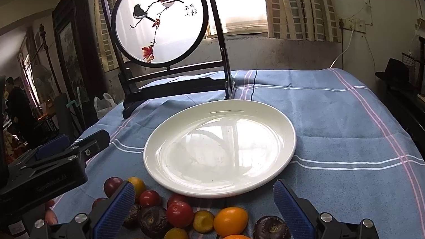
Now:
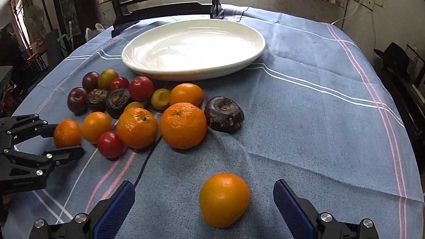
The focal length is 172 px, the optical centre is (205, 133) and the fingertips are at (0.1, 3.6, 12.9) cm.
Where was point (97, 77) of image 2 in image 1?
[119, 183]
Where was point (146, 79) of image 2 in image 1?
[184, 204]
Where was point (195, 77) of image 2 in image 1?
[233, 193]
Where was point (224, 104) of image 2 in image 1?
[272, 225]
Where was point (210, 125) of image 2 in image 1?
out of view
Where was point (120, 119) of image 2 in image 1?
out of view
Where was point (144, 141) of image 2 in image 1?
out of view
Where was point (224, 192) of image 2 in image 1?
out of view
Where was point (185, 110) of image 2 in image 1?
out of view
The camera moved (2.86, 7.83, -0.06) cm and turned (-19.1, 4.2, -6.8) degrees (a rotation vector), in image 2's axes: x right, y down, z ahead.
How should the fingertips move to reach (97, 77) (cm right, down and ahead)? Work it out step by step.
In image 1: (119, 183)
Lens distortion: too large to triangulate
Estimated depth ~ 24.0 cm
Right of the camera ~ -18.4 cm
Down from the camera ~ -9.5 cm
From the fingertips = (right, down, depth) - fingertips = (-18.4, -9.5, 24.0) - (0.1, 3.6, 12.9) = (-18.5, -13.1, 11.1) cm
Would closing now pinch that exact spot? no
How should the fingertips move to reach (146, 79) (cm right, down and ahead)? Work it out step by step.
In image 1: (184, 204)
Lens distortion: too large to triangulate
Estimated depth ~ 18.9 cm
Right of the camera ~ -6.9 cm
Down from the camera ~ -6.4 cm
From the fingertips = (right, down, depth) - fingertips = (-6.9, -6.4, 18.9) - (0.1, 3.6, 12.9) = (-7.0, -10.0, 6.0) cm
Would closing now pinch that exact spot? no
